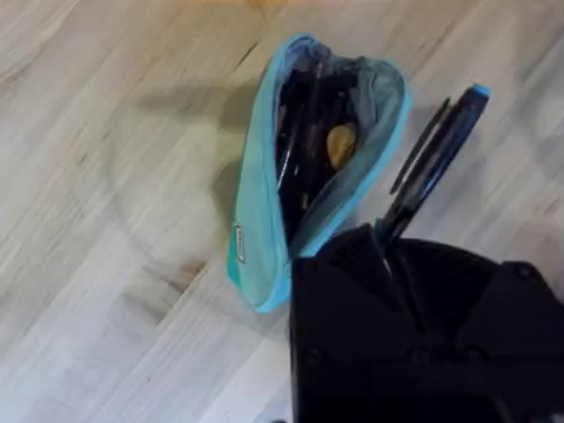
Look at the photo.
Question: Give me the range from the camera to the bag at (264, 200).
Answer: Roughly 32.1 cm

Question: Let me know the depth of the spot at (143, 291).
Answer: Roughly 40.7 cm

Question: What's the camera's distance to the spot at (139, 196)?
Answer: Roughly 39.8 cm

